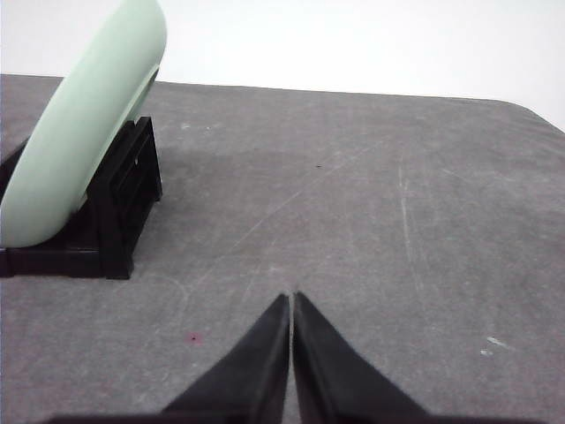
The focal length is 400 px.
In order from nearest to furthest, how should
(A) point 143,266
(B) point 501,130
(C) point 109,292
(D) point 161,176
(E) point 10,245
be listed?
(E) point 10,245 → (C) point 109,292 → (A) point 143,266 → (D) point 161,176 → (B) point 501,130

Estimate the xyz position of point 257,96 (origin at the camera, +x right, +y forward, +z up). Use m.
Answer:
(-0.053, 0.647, 0.185)

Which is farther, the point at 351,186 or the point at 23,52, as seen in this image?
the point at 23,52

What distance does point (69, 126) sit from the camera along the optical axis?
20.1cm

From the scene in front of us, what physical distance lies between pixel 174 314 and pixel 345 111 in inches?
17.57

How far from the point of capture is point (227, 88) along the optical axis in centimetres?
67.4

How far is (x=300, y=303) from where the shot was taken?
116mm

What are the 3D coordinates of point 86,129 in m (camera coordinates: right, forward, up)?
(-0.105, 0.208, 0.042)

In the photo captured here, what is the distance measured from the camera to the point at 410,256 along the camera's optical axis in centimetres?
32.9

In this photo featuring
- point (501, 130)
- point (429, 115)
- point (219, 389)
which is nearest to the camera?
point (219, 389)

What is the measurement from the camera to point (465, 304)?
0.287 m

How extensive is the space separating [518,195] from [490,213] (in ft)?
0.196

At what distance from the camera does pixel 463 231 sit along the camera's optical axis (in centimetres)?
36.3

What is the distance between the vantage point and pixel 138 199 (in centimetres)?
32.1

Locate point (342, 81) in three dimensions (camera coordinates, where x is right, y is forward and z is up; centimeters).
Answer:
(9.0, 68.3, 22.1)

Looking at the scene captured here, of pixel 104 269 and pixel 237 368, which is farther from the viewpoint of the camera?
pixel 104 269

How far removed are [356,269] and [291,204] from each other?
0.103 metres

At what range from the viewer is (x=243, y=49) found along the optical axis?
2.147 ft

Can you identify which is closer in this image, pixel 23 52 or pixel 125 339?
pixel 125 339

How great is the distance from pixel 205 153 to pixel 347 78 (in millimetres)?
331

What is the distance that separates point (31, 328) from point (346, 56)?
0.585m

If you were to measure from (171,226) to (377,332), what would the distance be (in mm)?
191

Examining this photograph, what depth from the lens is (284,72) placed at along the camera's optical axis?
67.4cm
